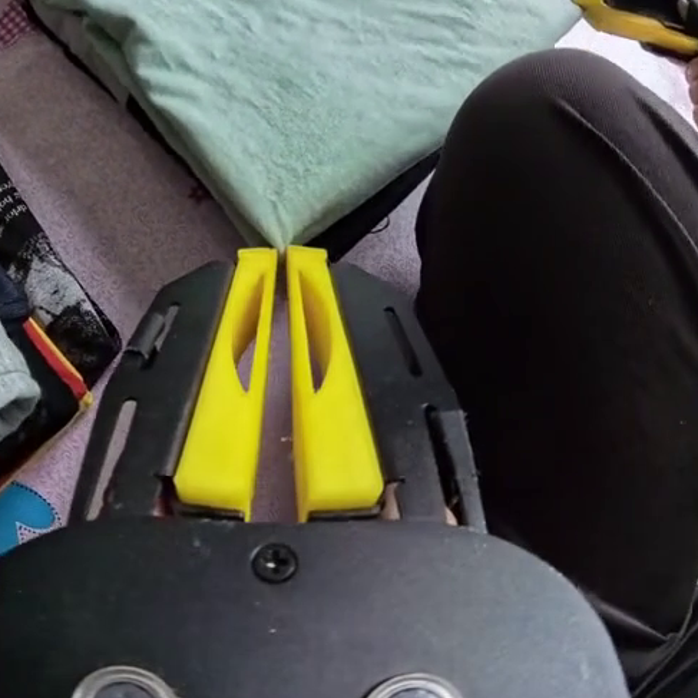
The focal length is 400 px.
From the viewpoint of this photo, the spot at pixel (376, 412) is eight centimetres away.
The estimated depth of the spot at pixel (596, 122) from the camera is twelve centimetres.
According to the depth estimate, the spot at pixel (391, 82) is twenty centimetres from the camera.
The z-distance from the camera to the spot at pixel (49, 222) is twenty-one centimetres.
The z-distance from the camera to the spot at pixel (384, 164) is twenty centimetres.
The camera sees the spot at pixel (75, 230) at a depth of twenty-two centimetres.
